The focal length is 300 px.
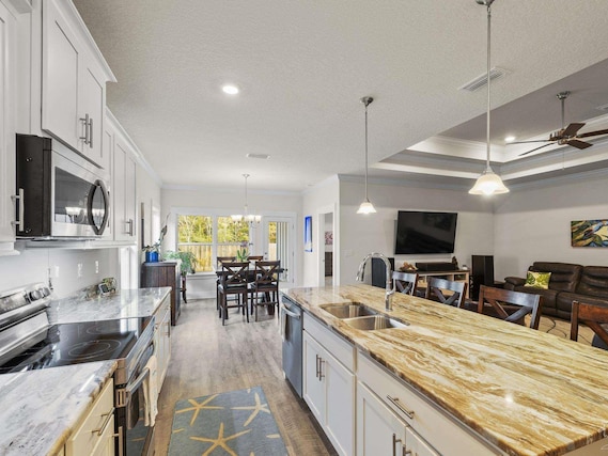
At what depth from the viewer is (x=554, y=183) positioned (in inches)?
222

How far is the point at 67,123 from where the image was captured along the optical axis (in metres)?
1.45

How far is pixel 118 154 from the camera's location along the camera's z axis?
2.68m

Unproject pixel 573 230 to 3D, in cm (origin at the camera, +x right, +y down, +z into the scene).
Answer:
(492, 4, 531)

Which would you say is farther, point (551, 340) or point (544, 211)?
point (544, 211)

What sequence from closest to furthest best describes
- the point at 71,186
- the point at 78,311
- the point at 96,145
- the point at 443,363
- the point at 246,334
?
the point at 443,363 < the point at 71,186 < the point at 96,145 < the point at 78,311 < the point at 246,334

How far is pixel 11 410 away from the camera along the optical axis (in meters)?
0.95

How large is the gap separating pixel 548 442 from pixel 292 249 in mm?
6928

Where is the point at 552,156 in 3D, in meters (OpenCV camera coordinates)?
(4.09, -1.18, 4.79)

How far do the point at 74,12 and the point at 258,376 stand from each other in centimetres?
307

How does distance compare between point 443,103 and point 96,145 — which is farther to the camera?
point 443,103

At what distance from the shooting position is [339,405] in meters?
1.79

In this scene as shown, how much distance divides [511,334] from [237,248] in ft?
21.0

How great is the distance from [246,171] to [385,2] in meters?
4.05

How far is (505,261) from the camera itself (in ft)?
21.2

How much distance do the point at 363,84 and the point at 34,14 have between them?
1880mm

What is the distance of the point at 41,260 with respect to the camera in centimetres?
206

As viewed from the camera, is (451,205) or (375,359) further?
(451,205)

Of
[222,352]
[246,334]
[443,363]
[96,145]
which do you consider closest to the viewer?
[443,363]

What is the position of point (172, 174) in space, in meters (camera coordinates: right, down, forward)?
(-2.39, -0.98, 5.64)

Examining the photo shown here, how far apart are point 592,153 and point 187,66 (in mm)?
5458

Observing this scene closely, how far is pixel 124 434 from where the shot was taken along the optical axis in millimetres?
1356

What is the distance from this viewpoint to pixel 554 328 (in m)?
4.28
